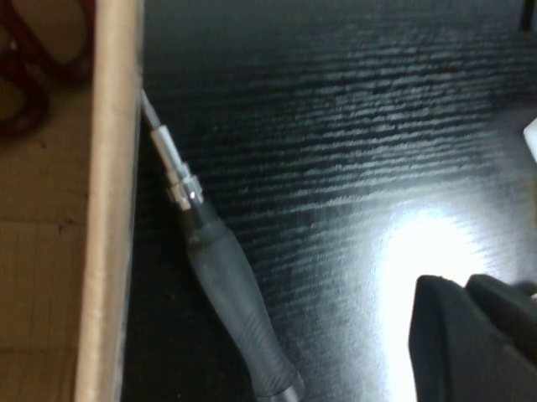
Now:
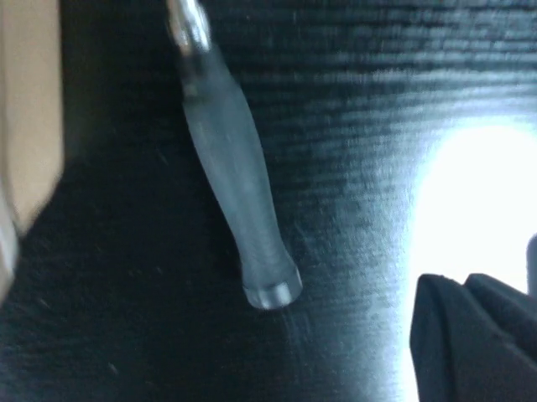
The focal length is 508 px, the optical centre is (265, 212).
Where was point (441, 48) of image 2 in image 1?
[373, 175]
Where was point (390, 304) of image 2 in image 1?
[377, 387]
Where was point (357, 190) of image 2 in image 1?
[331, 294]
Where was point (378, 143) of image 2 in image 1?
[341, 253]
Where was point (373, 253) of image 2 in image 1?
[355, 345]
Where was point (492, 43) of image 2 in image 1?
[409, 166]
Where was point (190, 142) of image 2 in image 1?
[193, 279]
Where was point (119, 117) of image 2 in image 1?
[132, 269]
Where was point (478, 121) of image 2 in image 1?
[412, 224]
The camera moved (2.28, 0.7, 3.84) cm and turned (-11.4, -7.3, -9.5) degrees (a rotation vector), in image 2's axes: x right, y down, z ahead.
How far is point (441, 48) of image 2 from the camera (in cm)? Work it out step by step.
Match in image 1: (373, 175)
Lens distortion: small
Without the rotation = (373, 175) rotated by (11.4, 7.3, 9.5) degrees = (461, 93)
Parallax in y = 93 − 48 = 45 px
Pixels from centre = 93 − 212 = -119 px
Depth = (focal length × move down − pixels from centre × move ahead) / parallax = (508 × 0.7 − (-119) × 3.84) / 45 = (355.6 − (-456.96)) / 45 = 812.56 / 45 = 18.1 cm
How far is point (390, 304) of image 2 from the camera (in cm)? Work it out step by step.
Match in image 1: (377, 387)
Lens distortion: small
Without the rotation = (377, 387) rotated by (11.4, 7.3, 9.5) degrees = (417, 305)
Parallax in x = 417 − 390 = 27 px
Pixels from centre = 417 − 265 = 152 px
Depth = (focal length × move right − pixels from centre × move ahead) / parallax = (508 × 2.28 − 152 × 3.84) / 27 = (1158.24 − 583.68) / 27 = 574.56 / 27 = 21.3 cm
